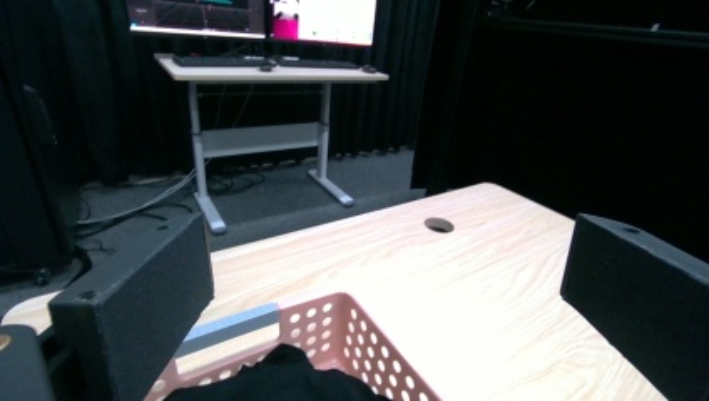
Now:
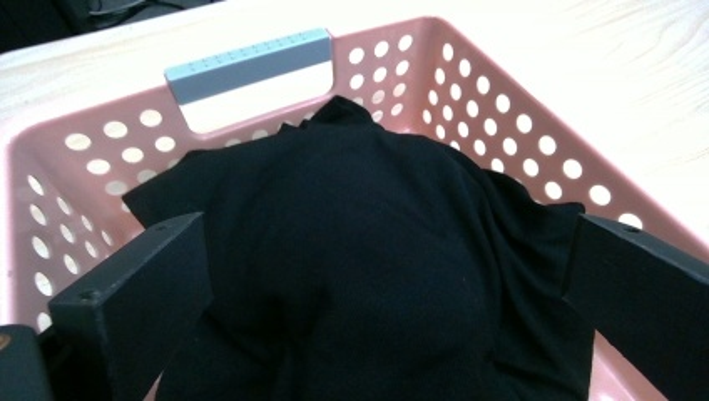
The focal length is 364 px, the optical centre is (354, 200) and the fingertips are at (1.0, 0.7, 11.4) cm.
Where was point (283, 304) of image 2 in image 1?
out of view
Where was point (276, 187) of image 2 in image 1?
out of view
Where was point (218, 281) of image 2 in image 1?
out of view
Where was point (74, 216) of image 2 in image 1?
out of view
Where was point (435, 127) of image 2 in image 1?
[352, 361]
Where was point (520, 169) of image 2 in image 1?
[401, 397]
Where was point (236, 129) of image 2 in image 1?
[209, 371]
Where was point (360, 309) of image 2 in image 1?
out of view
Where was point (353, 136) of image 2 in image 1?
[289, 375]
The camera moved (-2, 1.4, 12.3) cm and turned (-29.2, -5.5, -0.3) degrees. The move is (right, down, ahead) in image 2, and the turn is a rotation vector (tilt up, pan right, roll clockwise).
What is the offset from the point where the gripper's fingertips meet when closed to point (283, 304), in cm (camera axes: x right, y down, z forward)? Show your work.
In image 1: out of view, so can't triangulate
Estimated depth ~ 14.1 cm
Right of the camera = (x - centre x) * depth / focal length = (283 - 354) * 14.1 / 364 = -2.8 cm
Down from the camera = (y - centre y) * depth / focal length = (304 - 200) * 14.1 / 364 = 4.0 cm
From the fingertips = (right, down, depth) - fingertips = (-2.8, 4.0, 14.1) - (1.0, 0.7, 11.4) = (-3.8, 3.3, 2.7) cm
Would the fingertips close on that exact spot? no
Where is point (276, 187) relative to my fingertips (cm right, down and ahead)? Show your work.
In image 1: out of view, so can't triangulate
Estimated depth ~ 16.1 cm
Right of the camera = (x - centre x) * depth / focal length = (276 - 354) * 16.1 / 364 = -3.5 cm
Down from the camera = (y - centre y) * depth / focal length = (187 - 200) * 16.1 / 364 = -0.6 cm
From the fingertips = (right, down, depth) - fingertips = (-3.5, -0.6, 16.1) - (1.0, 0.7, 11.4) = (-4.5, -1.3, 4.7) cm
Would the fingertips close on that exact spot? no
